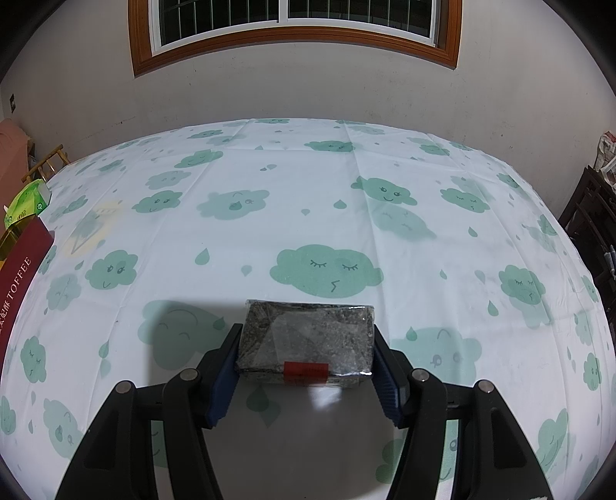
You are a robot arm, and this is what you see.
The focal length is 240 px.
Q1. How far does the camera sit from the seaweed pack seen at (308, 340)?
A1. About 9.6 cm

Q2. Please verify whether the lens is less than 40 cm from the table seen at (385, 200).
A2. Yep

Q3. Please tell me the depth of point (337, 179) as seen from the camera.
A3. About 22.9 cm

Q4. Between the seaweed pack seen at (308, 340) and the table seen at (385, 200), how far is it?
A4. About 16.4 cm

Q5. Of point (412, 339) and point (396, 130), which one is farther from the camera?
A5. Point (396, 130)

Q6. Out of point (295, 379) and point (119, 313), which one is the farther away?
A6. Point (119, 313)

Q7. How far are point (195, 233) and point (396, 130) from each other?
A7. About 38.9 cm

